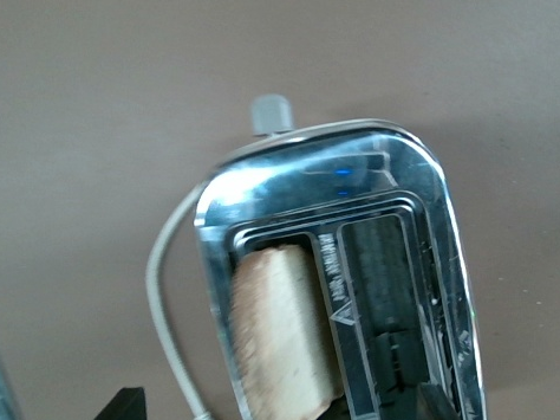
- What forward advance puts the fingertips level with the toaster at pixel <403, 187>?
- 0.100 m
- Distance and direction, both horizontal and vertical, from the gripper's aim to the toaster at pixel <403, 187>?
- 0.061 m right, then 0.073 m up
